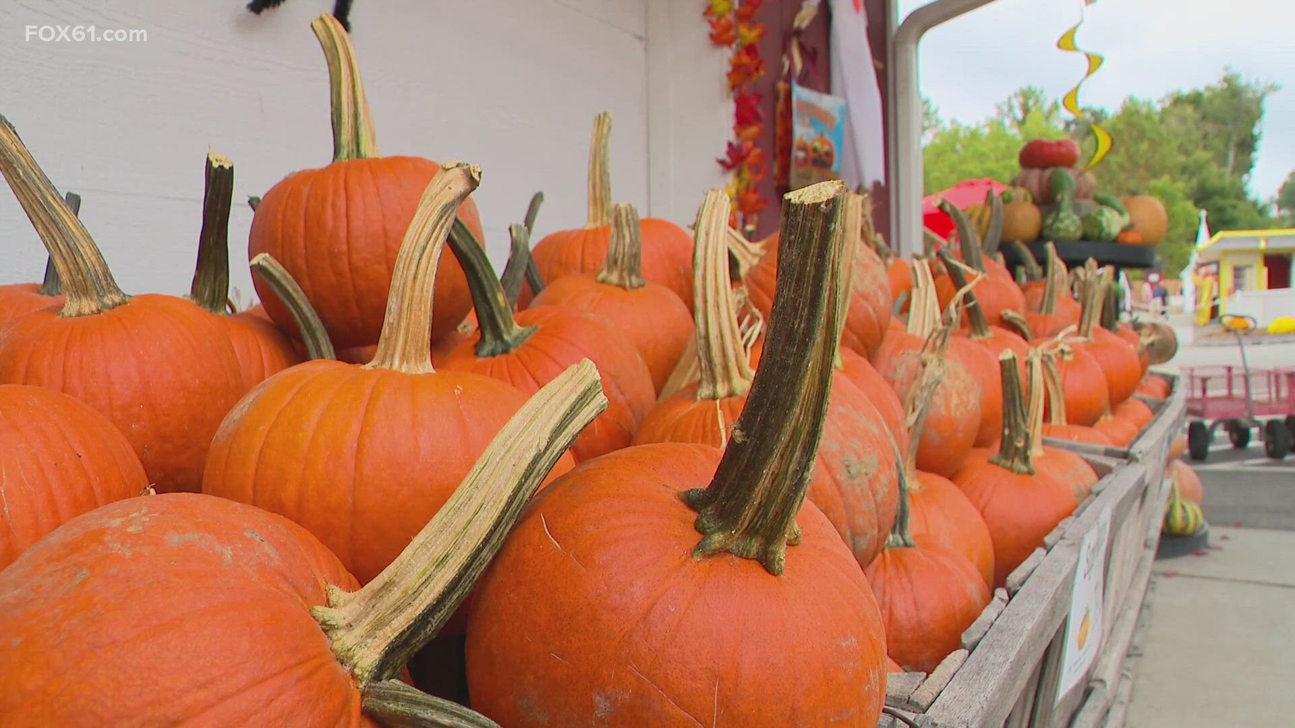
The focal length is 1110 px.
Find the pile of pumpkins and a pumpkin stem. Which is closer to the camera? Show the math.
Pile of pumpkins: pixel (1068, 201), depth ≈ 388.9 cm
Pumpkin stem: pixel (780, 390), depth ≈ 59.0 cm
Depths: 59.0 < 388.9
Answer: pumpkin stem
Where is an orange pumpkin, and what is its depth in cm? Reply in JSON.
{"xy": [351, 219], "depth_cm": 95.1}
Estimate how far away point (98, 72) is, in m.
1.547
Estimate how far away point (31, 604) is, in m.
0.520
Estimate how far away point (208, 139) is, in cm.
171.7
